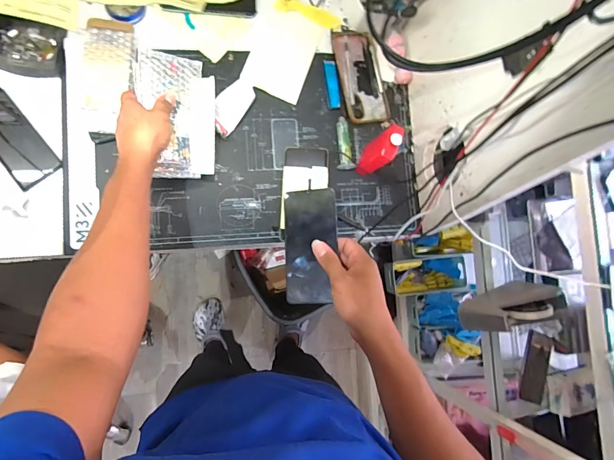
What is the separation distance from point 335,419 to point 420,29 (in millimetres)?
606

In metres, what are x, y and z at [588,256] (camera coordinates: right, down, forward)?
(0.462, 0.044, 0.640)

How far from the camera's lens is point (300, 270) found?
1.572ft

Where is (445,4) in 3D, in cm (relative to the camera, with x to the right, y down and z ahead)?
(20.3, -33.8, 55.4)

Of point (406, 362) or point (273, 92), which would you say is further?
point (273, 92)

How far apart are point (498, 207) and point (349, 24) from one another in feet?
2.660

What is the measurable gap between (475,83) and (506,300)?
51.0 cm

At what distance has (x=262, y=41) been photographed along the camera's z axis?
610 millimetres

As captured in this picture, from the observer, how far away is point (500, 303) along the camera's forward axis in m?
0.810

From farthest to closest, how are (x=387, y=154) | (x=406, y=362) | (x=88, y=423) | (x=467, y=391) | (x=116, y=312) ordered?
(x=467, y=391), (x=387, y=154), (x=406, y=362), (x=116, y=312), (x=88, y=423)

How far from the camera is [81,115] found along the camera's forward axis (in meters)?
0.517

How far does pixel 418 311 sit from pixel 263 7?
2.919ft

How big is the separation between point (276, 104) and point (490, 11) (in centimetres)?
31.9

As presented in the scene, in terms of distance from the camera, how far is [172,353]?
1.236 m

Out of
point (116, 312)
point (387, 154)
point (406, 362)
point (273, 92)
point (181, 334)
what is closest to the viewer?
point (116, 312)

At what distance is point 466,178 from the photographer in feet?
1.763

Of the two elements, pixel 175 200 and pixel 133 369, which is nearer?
pixel 175 200

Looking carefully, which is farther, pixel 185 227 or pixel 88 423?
pixel 185 227

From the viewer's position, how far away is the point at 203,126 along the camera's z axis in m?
0.535

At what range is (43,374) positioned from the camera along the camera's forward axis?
26.4cm

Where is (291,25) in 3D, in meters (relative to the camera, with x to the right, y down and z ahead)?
(-0.030, -0.363, 0.626)

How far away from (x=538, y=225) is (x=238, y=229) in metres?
0.756

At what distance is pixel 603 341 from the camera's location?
0.621 metres
